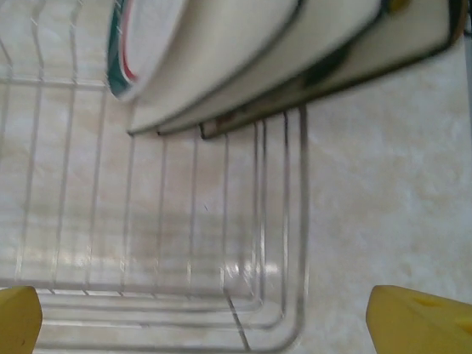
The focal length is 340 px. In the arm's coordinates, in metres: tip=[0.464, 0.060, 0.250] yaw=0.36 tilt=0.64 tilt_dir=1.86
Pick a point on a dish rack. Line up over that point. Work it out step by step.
Dish rack: at (156, 244)
Going straight down, the gripper lands at: (189, 258)
Offset right in the picture ≈ -0.033 m
Offset up in the picture ≈ 0.012 m
Picture right, in the arm's axes = (cos(yaw), sin(yaw)) = (cos(0.36), sin(0.36)) = (0.936, 0.352)
Picture up, in the arm's axes = (-sin(yaw), cos(yaw)) = (-0.352, 0.936)
Move = offset right * picture right + offset up * picture up = -0.033 * (0.936, 0.352) + 0.012 * (-0.352, 0.936) = (-0.035, 0.000) m
Goal = tip + move = (0.464, 0.060) + (-0.035, 0.000) = (0.429, 0.060) m
Length of the move = sqrt((-0.035)^2 + 0.000^2) = 0.035 m
Lined up to begin with (within 0.02 m)? 0.035 >= 0.02, so no
